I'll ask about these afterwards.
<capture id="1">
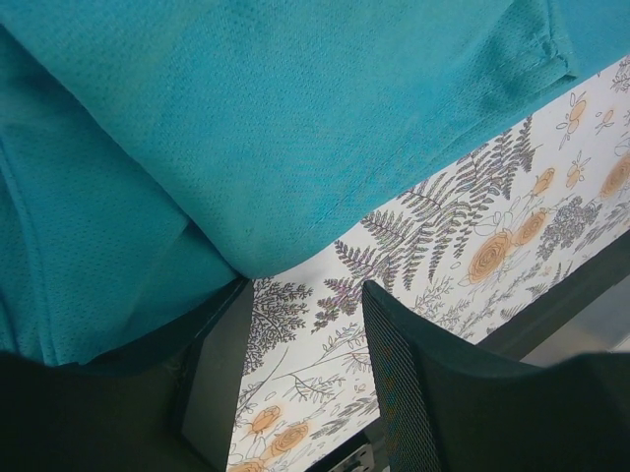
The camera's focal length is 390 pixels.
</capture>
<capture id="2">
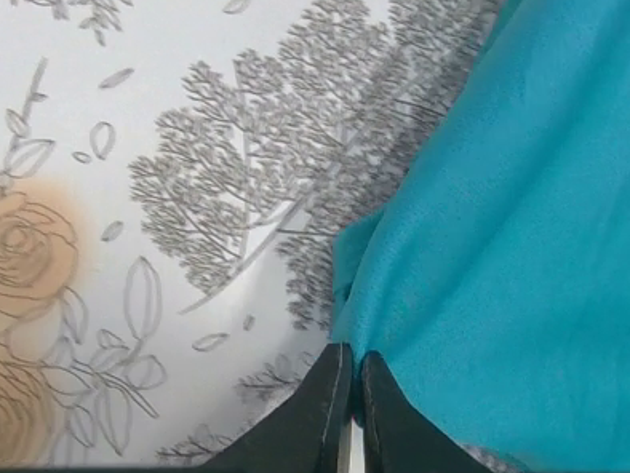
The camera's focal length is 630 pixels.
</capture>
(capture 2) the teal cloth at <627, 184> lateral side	Right.
